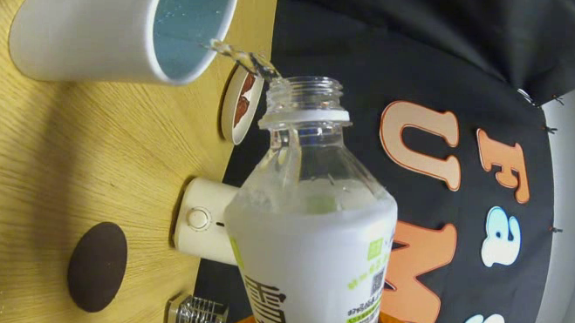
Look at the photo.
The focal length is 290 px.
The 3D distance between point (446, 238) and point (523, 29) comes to 1.148m.
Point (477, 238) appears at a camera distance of 0.751m.
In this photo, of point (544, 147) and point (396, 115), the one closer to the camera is point (396, 115).
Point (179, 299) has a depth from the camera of 0.428m.
